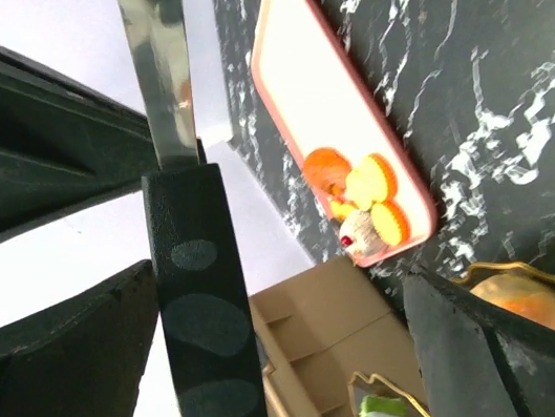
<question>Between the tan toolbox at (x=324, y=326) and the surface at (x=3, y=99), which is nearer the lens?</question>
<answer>The surface at (x=3, y=99)</answer>
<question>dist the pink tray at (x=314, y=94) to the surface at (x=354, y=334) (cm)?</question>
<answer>28.2cm</answer>
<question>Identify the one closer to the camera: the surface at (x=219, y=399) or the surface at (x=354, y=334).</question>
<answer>The surface at (x=219, y=399)</answer>
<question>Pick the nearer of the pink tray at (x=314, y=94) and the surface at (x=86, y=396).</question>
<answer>The surface at (x=86, y=396)</answer>
